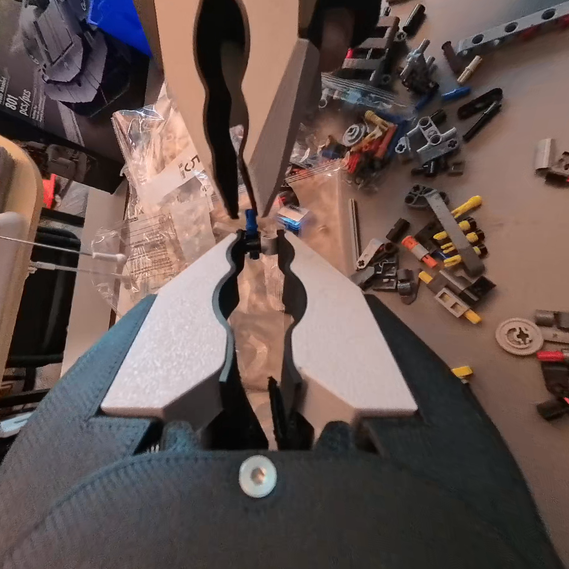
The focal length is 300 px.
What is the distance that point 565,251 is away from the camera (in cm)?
16.6

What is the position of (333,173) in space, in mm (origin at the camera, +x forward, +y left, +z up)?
(234, -37, 87)

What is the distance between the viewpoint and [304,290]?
0.318ft

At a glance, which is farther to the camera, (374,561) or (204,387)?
(204,387)

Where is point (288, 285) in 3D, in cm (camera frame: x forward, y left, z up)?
(10.9, -0.1, 0.0)

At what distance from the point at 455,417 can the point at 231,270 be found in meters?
0.072

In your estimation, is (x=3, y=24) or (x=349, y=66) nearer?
(x=349, y=66)

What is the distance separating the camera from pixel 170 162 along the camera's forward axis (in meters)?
0.315

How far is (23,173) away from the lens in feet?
0.723

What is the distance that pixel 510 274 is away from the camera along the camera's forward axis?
17.8 cm

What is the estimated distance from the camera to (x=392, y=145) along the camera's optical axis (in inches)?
8.61

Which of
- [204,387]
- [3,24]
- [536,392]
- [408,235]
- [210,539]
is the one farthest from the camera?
[3,24]

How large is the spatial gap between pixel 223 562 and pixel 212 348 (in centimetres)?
4.1

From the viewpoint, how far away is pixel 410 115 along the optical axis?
21.4 cm

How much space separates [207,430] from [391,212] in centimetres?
22.7

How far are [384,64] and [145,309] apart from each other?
0.250 metres

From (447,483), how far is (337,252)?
190mm

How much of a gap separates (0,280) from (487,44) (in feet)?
1.206

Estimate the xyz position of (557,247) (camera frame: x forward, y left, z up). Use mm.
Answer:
(168, -141, 20)

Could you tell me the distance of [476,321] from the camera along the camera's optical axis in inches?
6.89

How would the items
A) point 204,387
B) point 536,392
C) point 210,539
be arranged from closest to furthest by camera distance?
point 210,539 < point 204,387 < point 536,392

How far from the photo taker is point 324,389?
0.069 metres
